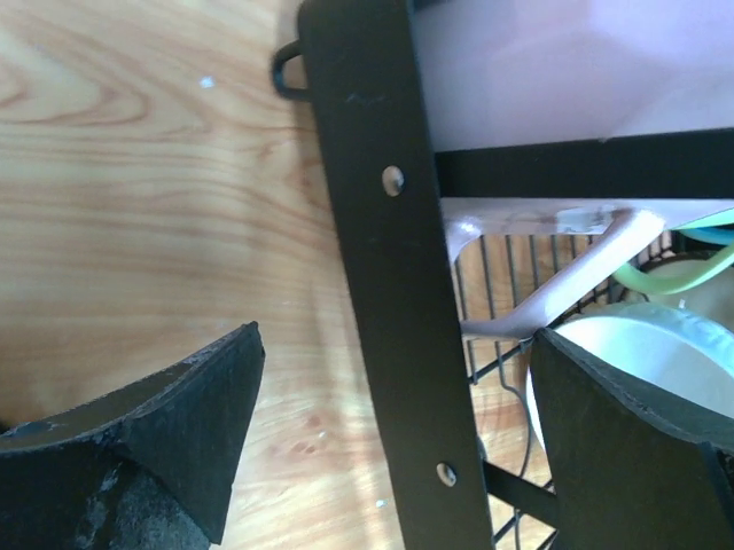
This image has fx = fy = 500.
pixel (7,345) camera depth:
136 millimeters
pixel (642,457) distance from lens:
80 millimeters
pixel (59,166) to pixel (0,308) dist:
40 millimeters
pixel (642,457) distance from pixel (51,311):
148 millimeters
